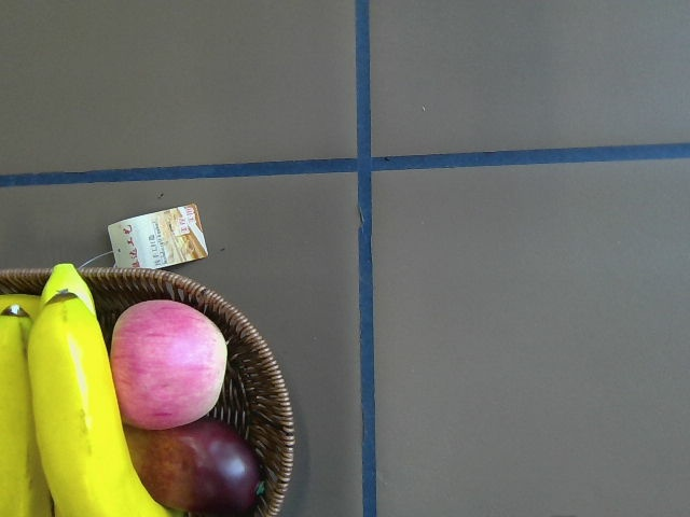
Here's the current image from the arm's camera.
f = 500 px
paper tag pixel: (157, 234)
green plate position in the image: no green plate in view
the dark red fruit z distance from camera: 31.7 cm
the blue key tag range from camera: not found
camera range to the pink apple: 29.7 cm
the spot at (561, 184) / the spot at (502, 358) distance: 12.8 cm
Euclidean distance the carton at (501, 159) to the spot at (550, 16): no carton in this image
